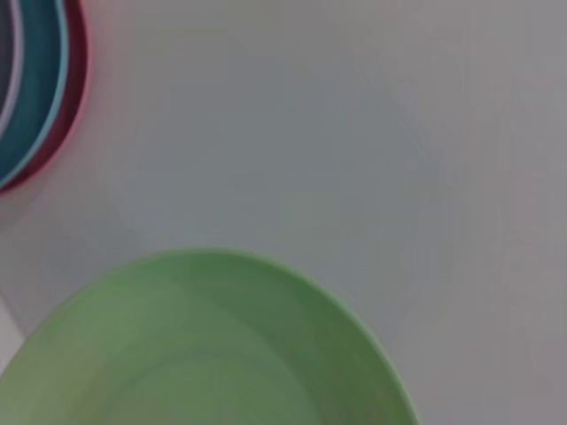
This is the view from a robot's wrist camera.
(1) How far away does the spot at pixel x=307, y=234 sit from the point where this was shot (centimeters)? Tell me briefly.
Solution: It's roughly 34.1 centimeters from the lens.
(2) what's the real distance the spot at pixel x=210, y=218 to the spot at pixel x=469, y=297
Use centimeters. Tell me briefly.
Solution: I'd say 16.8 centimeters.
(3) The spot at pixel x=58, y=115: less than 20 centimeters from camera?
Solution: no
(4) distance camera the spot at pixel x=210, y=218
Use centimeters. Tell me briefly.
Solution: Maybe 35.3 centimeters.
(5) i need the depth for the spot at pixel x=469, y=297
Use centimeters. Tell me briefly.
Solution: The spot at pixel x=469, y=297 sits about 31.9 centimeters away.
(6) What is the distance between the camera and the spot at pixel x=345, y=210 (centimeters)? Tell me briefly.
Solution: About 33.3 centimeters.
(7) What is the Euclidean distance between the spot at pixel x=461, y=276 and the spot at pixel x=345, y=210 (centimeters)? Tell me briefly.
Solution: It comes to 7.9 centimeters.
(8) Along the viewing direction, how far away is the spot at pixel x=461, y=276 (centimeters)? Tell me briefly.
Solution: Roughly 31.9 centimeters.
